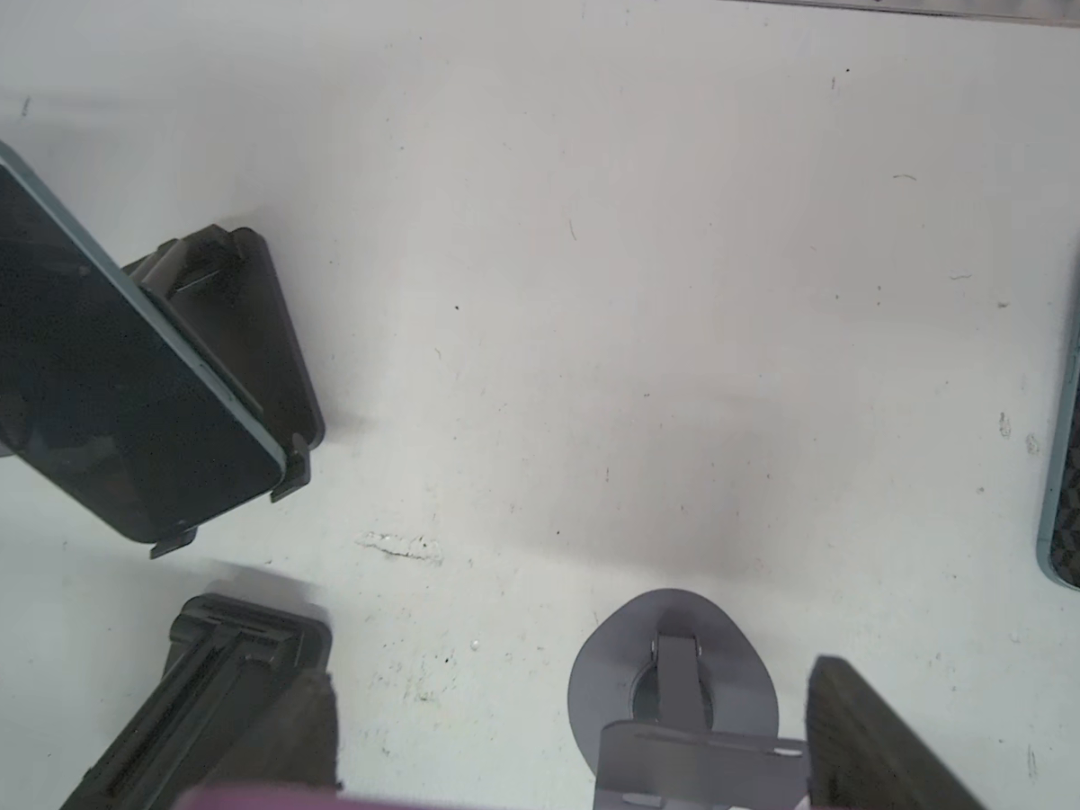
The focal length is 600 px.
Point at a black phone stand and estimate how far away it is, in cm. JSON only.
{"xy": [209, 279], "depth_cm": 29.9}
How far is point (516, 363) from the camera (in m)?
0.289
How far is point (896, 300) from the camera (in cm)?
28.0
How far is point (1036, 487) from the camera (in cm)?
25.8
